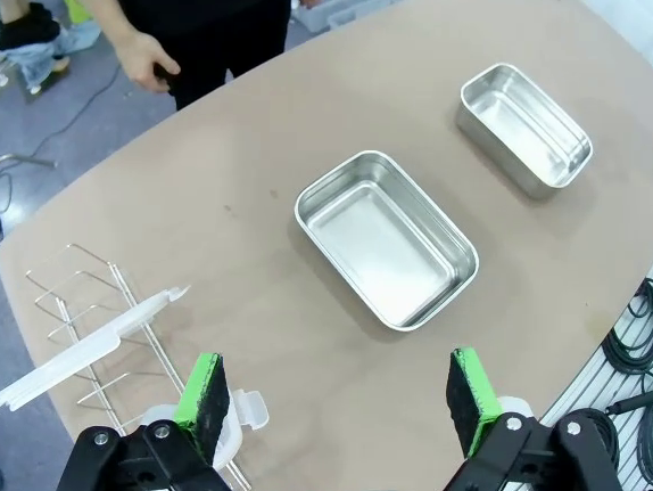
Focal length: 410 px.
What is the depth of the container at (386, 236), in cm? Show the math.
Physical span ~ 12.7 cm
Opposite edges: (343, 275), (430, 199)
Span in the image = sqrt((430 - 343)**2 + (275 - 199)**2) = 116 px
Depth = focal length * physical span / span in the image = 410 * 12.7 / 116 = 44.9 cm
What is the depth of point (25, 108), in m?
1.633
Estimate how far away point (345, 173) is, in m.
0.462
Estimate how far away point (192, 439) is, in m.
0.095
